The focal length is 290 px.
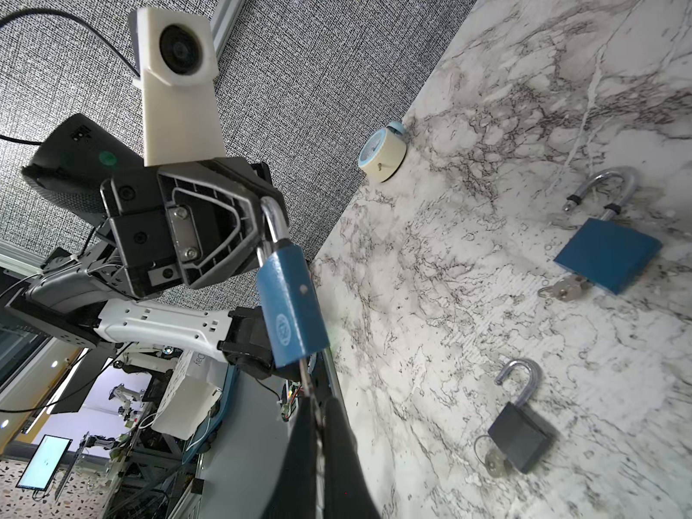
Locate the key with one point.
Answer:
(305, 377)

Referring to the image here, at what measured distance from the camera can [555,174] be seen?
28.3 cm

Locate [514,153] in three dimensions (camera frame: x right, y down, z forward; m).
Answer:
(0.186, -0.111, 0.333)

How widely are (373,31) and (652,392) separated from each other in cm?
68.5

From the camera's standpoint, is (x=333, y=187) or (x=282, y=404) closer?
(x=282, y=404)

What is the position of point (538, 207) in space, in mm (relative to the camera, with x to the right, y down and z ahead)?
(179, -47, 284)

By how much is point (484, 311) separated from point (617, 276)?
10.1 centimetres

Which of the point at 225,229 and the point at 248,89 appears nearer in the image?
the point at 225,229

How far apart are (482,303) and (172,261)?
266mm

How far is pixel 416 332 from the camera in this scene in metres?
0.340

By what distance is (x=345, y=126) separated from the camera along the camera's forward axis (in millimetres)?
666

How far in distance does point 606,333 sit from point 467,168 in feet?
0.782

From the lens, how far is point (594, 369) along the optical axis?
0.205 meters

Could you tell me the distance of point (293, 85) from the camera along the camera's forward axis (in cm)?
60.5

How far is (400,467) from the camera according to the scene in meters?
0.287

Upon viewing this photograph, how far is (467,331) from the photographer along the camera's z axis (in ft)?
0.951

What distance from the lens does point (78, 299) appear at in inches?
13.77

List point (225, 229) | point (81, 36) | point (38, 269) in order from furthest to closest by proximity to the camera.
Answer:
point (38, 269) → point (81, 36) → point (225, 229)
